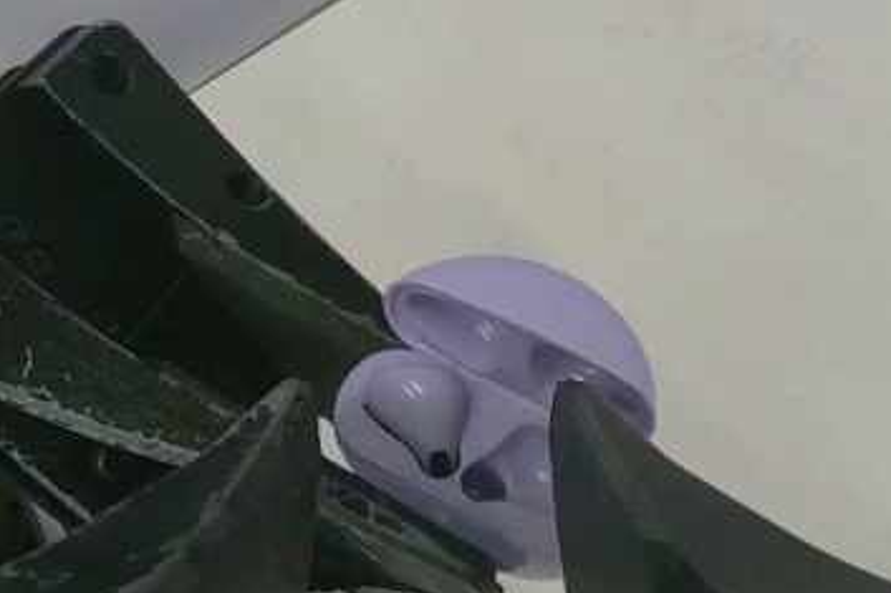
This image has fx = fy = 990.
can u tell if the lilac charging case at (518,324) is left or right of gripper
Confirmed: right.

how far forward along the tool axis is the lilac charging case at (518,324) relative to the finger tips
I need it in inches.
0.3 inches forward.

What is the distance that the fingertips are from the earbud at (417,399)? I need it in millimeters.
Estimated at 6 millimeters.

